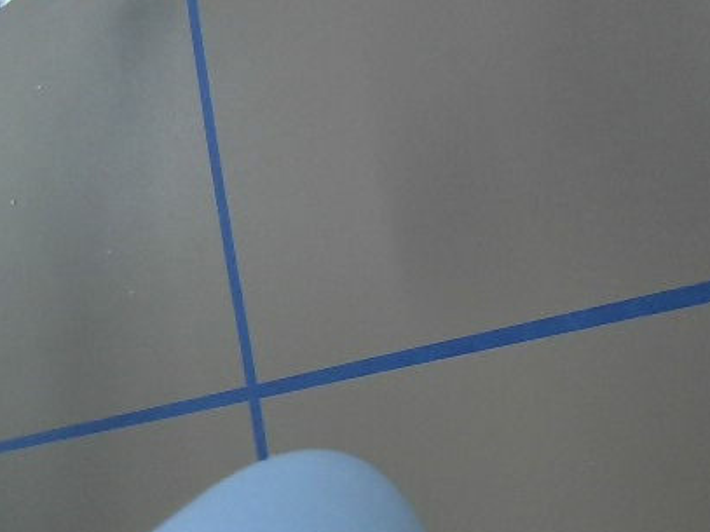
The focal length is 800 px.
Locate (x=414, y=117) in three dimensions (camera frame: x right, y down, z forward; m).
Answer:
(0.036, -0.089, 0.484)

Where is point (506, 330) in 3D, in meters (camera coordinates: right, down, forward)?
(0.084, 0.036, 0.441)

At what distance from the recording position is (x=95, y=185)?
26.57 inches

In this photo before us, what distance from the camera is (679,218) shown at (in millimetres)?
388

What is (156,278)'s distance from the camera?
62.3 centimetres

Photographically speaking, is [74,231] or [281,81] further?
[74,231]

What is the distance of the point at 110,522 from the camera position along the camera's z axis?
2.123 ft

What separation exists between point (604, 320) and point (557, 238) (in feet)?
0.17

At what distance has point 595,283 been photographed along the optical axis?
412 mm

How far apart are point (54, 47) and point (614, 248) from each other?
53.3 centimetres

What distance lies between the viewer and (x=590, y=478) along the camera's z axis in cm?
41.0

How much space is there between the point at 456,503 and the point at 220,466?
18.9 cm

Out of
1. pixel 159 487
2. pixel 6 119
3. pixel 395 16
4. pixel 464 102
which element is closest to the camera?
pixel 464 102

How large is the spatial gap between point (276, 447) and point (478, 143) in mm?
241

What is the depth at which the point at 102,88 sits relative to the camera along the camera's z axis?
672 mm

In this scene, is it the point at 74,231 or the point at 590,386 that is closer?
the point at 590,386

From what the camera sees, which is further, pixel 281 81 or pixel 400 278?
pixel 281 81

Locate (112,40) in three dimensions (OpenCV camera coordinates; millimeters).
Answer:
(-197, -183, 666)

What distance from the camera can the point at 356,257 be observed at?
507 millimetres

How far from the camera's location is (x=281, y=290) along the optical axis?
0.54 m

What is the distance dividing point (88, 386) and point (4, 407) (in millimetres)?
130

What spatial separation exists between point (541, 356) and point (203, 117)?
31.2 cm

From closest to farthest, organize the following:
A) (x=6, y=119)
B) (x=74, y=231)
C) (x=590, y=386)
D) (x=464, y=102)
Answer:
(x=590, y=386), (x=464, y=102), (x=74, y=231), (x=6, y=119)
